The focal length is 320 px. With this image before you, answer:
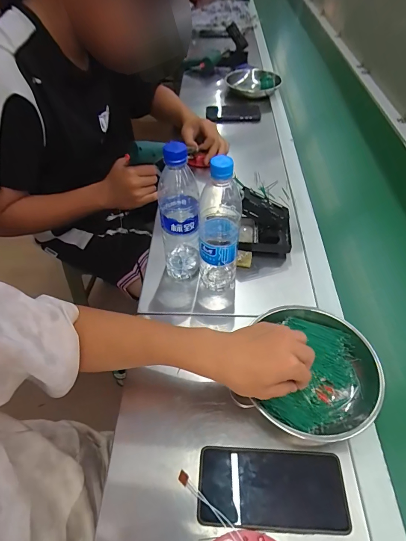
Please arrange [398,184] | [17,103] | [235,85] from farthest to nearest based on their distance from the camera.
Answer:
[235,85]
[398,184]
[17,103]

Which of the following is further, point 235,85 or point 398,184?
point 235,85

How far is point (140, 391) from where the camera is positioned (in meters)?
0.482

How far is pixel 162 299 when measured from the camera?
0.689m

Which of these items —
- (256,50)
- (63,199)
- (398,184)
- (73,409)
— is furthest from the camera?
(256,50)

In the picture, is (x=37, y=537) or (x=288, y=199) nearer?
(x=37, y=537)

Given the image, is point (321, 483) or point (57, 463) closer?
point (321, 483)

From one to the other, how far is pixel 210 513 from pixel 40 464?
0.215m

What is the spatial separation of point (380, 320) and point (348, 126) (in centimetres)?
64.6

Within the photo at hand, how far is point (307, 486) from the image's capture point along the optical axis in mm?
347

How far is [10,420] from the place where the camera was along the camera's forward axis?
36.4 centimetres

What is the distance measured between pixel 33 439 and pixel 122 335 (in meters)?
0.168

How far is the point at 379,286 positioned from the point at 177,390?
2.782ft

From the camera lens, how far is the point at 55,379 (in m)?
0.305

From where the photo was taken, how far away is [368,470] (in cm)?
37.6

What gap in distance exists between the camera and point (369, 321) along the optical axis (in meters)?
1.078

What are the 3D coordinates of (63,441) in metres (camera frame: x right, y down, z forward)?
(-0.203, 0.251, 0.453)

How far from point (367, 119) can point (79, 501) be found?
112.8 centimetres

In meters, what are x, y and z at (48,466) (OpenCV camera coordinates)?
(-0.193, 0.245, 0.386)

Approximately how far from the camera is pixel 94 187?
0.732m

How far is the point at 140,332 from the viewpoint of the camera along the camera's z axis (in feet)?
1.255

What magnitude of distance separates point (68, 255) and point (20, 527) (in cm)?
74.3

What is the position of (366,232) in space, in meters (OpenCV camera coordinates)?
(0.550, -0.126, 1.081)
